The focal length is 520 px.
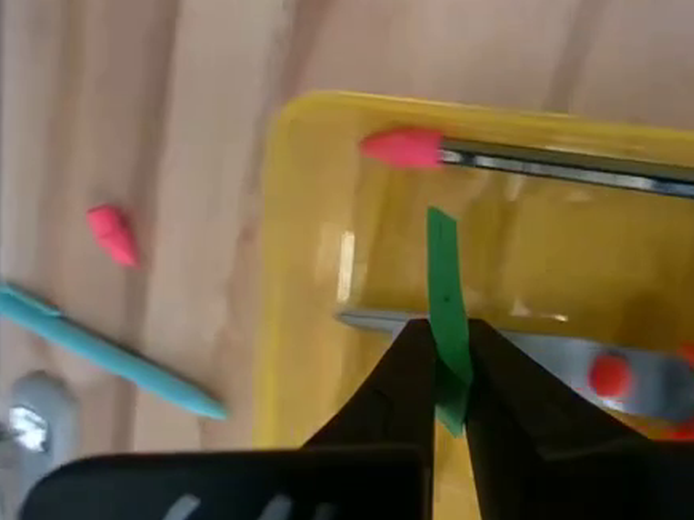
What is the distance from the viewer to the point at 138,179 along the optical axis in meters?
0.199

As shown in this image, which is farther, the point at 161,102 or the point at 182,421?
the point at 182,421

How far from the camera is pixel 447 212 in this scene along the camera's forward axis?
0.477ft

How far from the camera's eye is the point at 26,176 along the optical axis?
22.8 centimetres

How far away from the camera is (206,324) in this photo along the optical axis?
0.199 m

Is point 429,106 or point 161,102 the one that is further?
point 161,102

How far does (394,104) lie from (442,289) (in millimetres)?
64

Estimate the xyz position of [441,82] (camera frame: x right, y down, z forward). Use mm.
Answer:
(26, -49, 139)

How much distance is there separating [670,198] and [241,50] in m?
0.132

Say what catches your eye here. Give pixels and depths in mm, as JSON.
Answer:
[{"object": "red-tipped pen", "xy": [600, 163], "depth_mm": 121}, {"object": "thin green pen", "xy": [441, 303], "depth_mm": 103}]

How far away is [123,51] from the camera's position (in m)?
0.190

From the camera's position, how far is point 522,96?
13.0 cm

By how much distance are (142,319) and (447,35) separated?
0.157 metres

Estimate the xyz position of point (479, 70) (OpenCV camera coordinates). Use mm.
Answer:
(35, -50, 133)

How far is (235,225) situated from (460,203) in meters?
0.080

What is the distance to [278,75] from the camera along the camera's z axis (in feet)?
0.532

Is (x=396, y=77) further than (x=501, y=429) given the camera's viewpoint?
Yes

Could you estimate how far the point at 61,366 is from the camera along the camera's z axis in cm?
24.4
